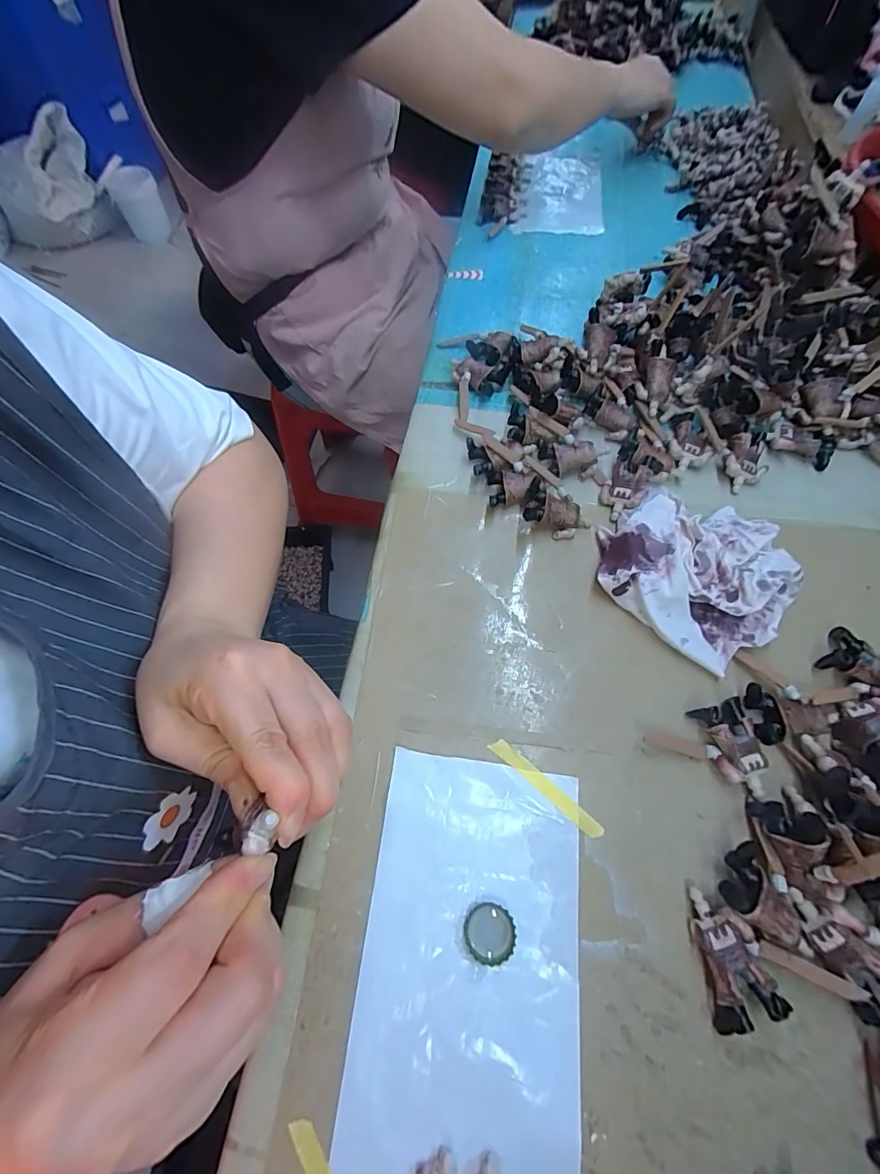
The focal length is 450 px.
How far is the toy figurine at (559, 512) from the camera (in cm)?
36.5
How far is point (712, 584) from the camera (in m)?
0.320
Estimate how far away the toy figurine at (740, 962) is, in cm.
24.3
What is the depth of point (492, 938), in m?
0.251
